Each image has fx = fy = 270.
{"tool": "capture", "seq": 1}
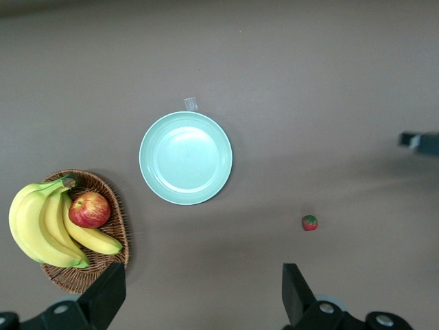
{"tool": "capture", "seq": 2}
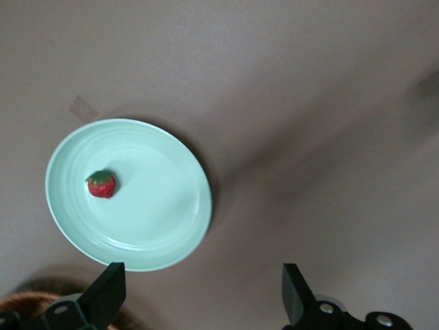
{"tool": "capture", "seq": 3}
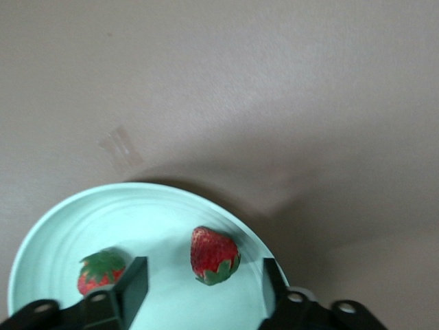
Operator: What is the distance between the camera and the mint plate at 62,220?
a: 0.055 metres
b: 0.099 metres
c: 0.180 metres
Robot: c: 0.180 metres
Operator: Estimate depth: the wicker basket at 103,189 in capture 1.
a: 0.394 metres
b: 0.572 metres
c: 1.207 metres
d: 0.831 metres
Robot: b: 0.572 metres
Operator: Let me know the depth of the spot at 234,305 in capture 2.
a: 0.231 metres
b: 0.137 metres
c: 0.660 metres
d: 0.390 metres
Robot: d: 0.390 metres
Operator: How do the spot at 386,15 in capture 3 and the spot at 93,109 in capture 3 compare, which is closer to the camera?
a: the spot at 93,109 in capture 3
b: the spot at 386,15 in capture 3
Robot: b: the spot at 386,15 in capture 3
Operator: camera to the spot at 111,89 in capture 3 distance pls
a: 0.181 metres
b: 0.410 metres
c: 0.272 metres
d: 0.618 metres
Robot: a: 0.181 metres
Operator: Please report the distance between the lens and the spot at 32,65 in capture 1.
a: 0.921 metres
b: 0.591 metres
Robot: b: 0.591 metres
